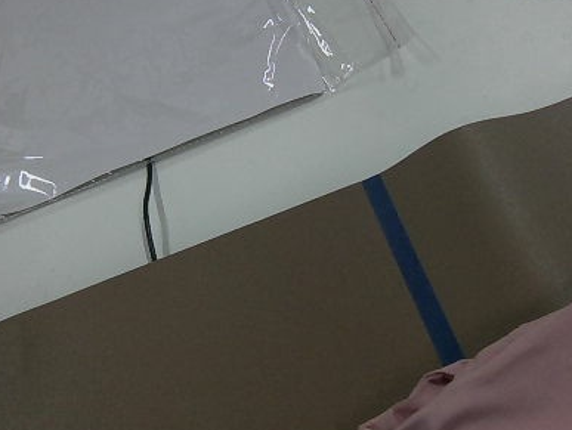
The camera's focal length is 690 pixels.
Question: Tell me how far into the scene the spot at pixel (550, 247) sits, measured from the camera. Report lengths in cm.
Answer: 30.4 centimetres.

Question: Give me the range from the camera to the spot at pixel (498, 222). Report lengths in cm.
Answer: 31.7 centimetres.

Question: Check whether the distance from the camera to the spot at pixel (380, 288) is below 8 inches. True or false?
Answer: False.

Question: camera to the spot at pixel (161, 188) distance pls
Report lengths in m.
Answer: 0.521 metres.

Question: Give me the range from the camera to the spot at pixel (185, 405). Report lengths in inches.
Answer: 12.2 inches.

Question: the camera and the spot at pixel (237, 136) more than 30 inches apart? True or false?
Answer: False.

